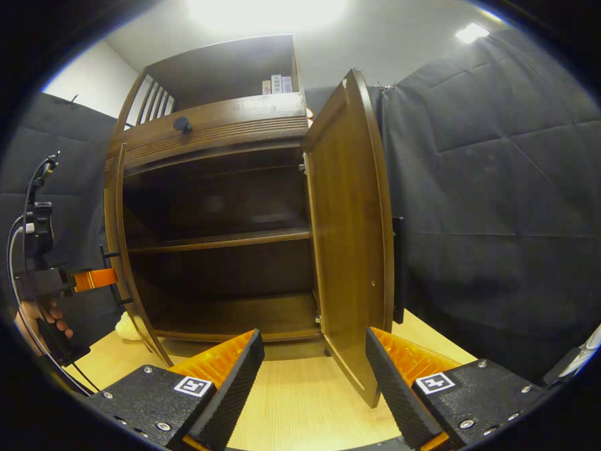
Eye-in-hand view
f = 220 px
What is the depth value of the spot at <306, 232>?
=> About 464 mm
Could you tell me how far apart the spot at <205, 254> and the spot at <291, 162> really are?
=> About 513 mm
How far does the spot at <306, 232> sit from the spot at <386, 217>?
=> About 302 mm
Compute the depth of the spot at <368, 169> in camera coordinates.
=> About 180 mm
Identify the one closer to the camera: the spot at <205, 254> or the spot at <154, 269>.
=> The spot at <154, 269>
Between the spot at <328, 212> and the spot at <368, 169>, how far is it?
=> About 154 mm
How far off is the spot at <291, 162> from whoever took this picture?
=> About 662 mm
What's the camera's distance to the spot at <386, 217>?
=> About 168 mm
